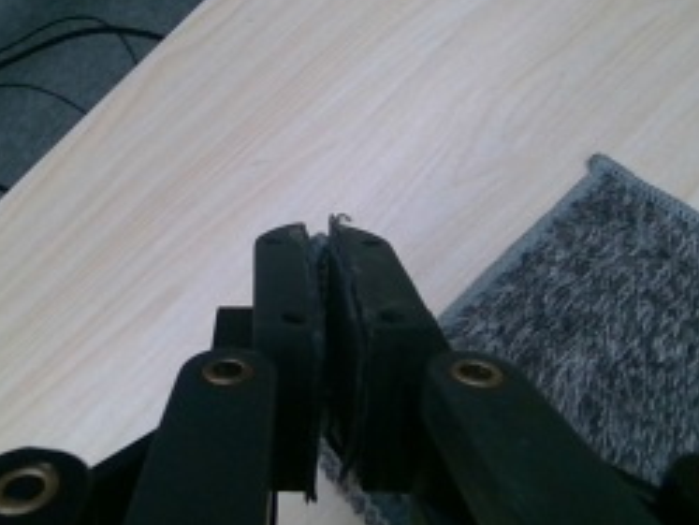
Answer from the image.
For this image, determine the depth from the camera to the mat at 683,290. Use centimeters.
The distance from the camera to the mat at 683,290 is 21.9 centimeters.
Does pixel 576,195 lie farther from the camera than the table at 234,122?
No
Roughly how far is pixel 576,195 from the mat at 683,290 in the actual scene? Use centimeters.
The direct distance between pixel 576,195 and the mat at 683,290 works out to 4.8 centimeters.
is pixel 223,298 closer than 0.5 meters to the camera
Yes
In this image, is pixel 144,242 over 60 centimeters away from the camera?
No
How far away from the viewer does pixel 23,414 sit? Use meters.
The distance between the lens and pixel 23,414 is 0.255 meters.
